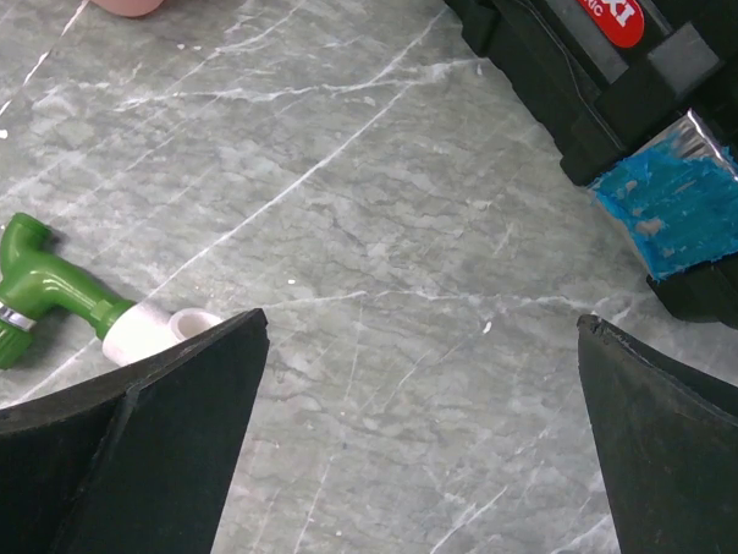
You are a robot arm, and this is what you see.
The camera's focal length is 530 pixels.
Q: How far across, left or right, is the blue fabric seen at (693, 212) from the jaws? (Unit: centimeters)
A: right by 13.0 centimeters
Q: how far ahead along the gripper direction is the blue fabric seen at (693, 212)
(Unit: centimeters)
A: 10.3 centimeters
